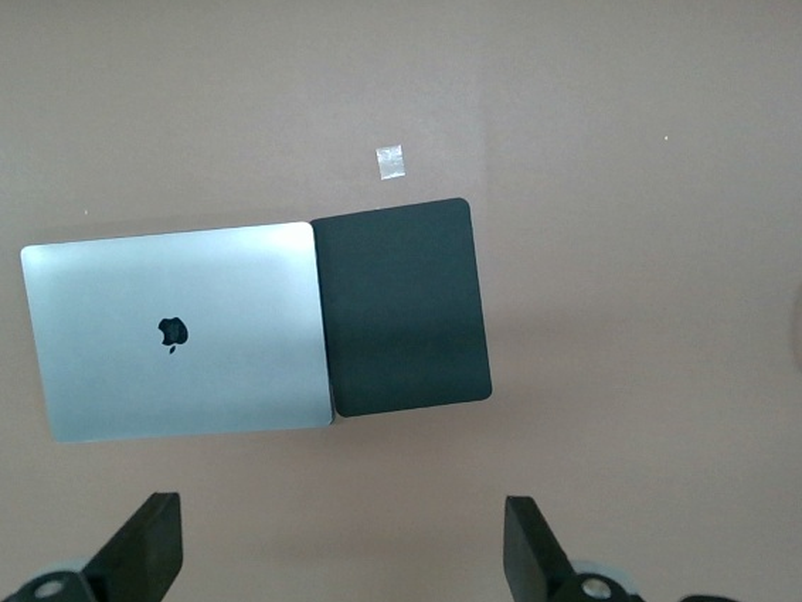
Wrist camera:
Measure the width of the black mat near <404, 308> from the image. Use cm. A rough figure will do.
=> ~16 cm
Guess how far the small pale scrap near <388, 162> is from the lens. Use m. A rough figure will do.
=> ~0.53 m
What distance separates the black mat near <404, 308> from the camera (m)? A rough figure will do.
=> ~0.55 m
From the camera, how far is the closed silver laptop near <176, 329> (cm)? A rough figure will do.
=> ~55 cm
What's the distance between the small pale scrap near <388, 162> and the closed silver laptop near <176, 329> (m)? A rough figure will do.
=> ~0.27 m
